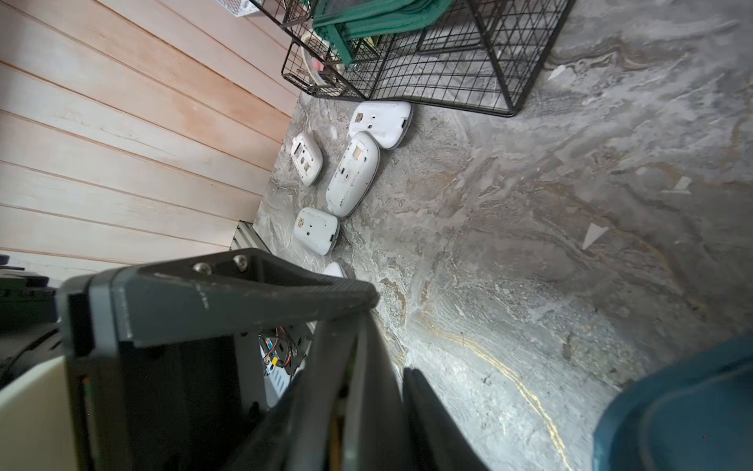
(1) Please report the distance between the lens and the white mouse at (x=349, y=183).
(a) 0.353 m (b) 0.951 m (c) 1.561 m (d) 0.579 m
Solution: a
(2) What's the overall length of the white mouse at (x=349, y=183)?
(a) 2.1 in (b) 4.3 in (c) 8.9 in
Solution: b
